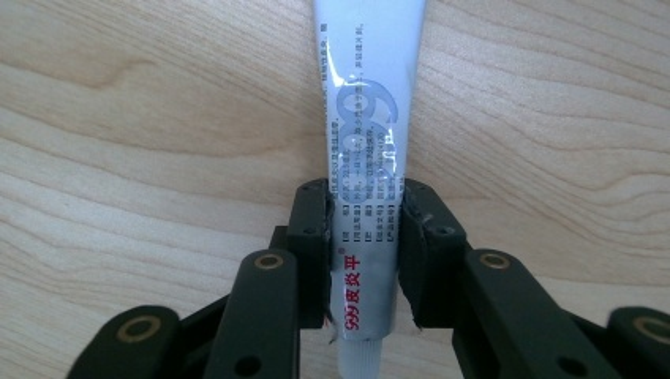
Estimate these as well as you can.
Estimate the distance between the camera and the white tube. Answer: roughly 3in
